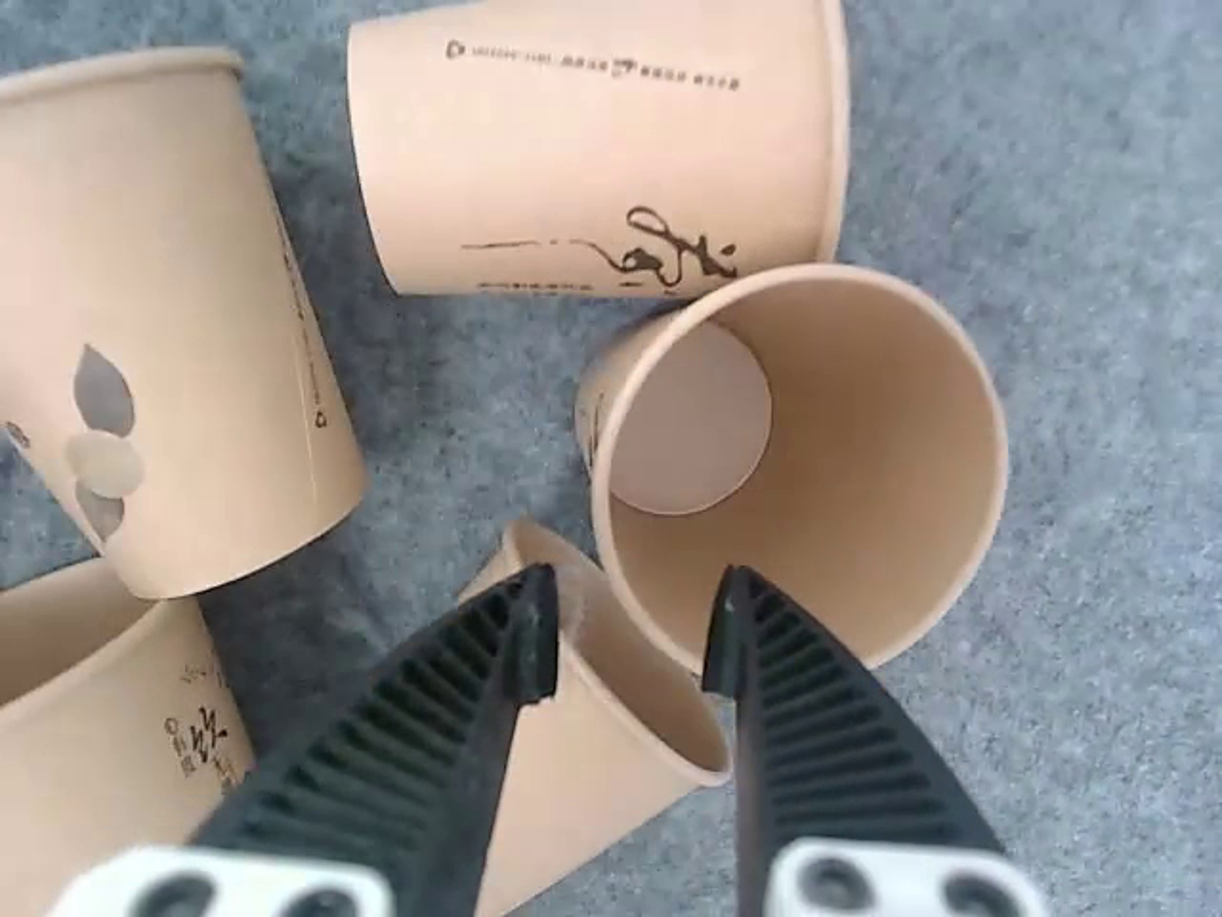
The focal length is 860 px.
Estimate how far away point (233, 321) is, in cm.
15.1
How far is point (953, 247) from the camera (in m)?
0.239
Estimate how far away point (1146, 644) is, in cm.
27.9
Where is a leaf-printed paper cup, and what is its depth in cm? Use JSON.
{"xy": [592, 148], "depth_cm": 15.3}
